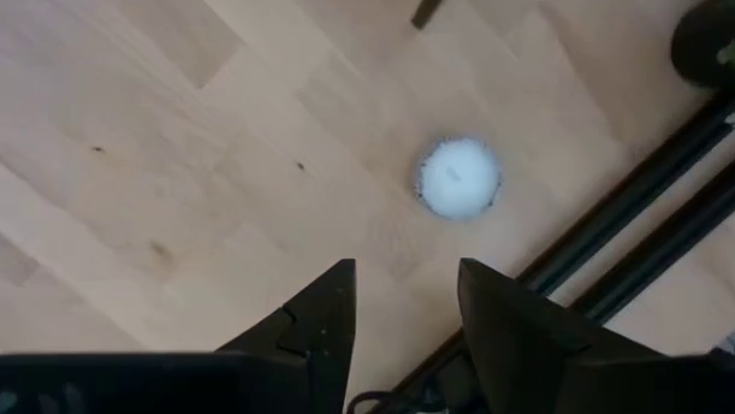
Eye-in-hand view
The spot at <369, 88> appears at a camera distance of 30 centimetres.
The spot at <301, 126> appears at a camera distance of 30 centimetres.
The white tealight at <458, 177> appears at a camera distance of 28 centimetres.
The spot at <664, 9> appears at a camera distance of 30 centimetres.
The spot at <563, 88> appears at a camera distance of 30 centimetres.
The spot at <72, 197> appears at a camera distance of 30 centimetres.
